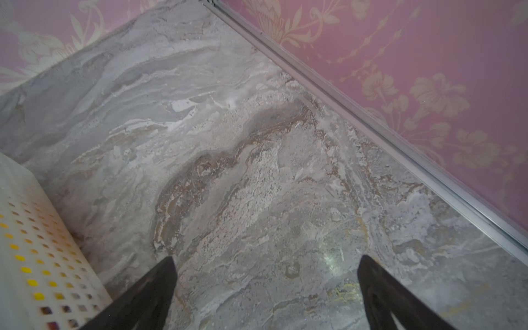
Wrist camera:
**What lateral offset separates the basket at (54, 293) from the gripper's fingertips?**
Maybe 146 millimeters to the left.

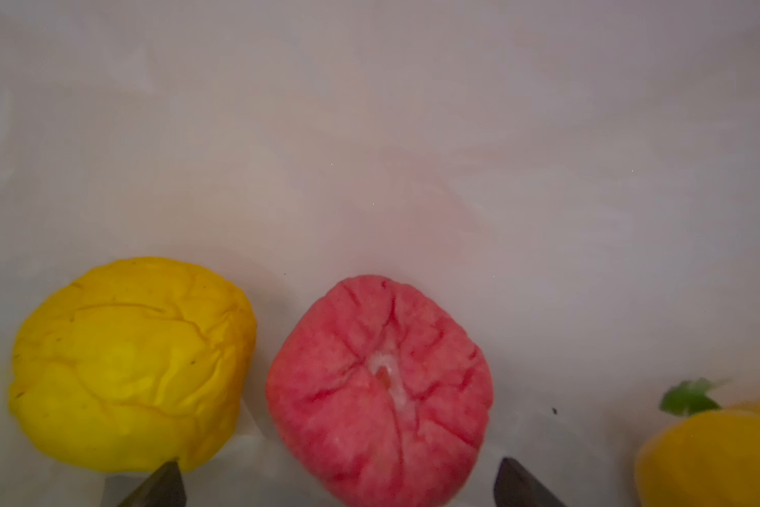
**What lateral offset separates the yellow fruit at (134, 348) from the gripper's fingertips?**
Maybe 58 millimeters to the left.

